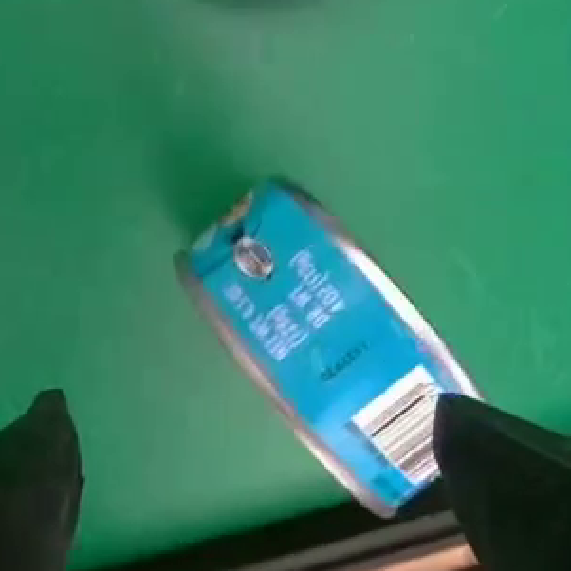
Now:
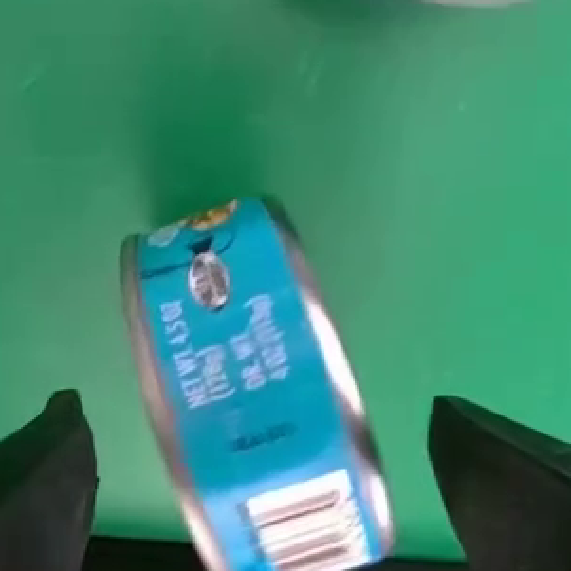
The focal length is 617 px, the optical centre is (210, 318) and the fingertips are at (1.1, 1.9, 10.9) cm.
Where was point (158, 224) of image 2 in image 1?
[194, 234]
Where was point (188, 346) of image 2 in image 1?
[258, 314]
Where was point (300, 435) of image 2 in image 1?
[373, 348]
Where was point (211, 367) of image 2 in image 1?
[281, 323]
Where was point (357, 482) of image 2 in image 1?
[435, 371]
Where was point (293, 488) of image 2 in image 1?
[385, 394]
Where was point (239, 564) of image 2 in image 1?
[369, 475]
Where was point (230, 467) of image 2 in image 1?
[327, 394]
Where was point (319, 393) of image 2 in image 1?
[375, 309]
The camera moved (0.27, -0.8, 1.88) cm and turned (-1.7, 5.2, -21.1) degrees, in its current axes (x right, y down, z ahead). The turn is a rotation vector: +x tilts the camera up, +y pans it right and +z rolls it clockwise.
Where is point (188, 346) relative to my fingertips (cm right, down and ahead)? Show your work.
In image 1: (258, 314)
Lens distortion: small
Corrected for the turn = (258, 314) rotated by (1.7, -5.2, 21.1) degrees = (205, 303)
Shift in y = 303 - 346 = -43 px
Pixels from centre = 303 - 318 = -15 px
Depth = (focal length * move down - pixels from centre * move ahead) / shift = (617 * (-0.8) - (-15) * 1.88) / (-43) = (-493.6 - (-28.2)) / (-43) = -465.4 / (-43) = 10.8 cm
Right of the camera = (x - centre x) * depth / focal length = (188 - 210) * 10.8 / 617 = -0.4 cm
Down from the camera = (y - centre y) * depth / focal length = (346 - 318) * 10.8 / 617 = 0.5 cm
From the fingertips = (right, down, depth) - fingertips = (-0.4, 0.5, 10.8) - (1.1, 1.9, 10.9) = (-1.5, -1.4, -0.1) cm
Is that point where the fingertips would close? maybe
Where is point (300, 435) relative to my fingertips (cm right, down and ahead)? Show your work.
In image 1: (373, 348)
Lens distortion: small
Corrected for the turn = (373, 348) rotated by (1.7, -5.2, 21.1) degrees = (297, 375)
Shift in y = 375 - 435 = -60 px
Pixels from centre = 375 - 318 = 57 px
Depth = (focal length * move down - pixels from centre * move ahead) / shift = (617 * (-0.8) - 57 * 1.88) / (-60) = (-493.6 - 107.16) / (-60) = -600.76 / (-60) = 10.0 cm
Right of the camera = (x - centre x) * depth / focal length = (300 - 210) * 10.0 / 617 = 1.5 cm
Down from the camera = (y - centre y) * depth / focal length = (435 - 318) * 10.0 / 617 = 1.9 cm
From the fingertips = (right, down, depth) - fingertips = (1.5, 1.9, 10.0) - (1.1, 1.9, 10.9) = (0.4, 0.0, -0.9) cm
Is that point where the fingertips would close? yes
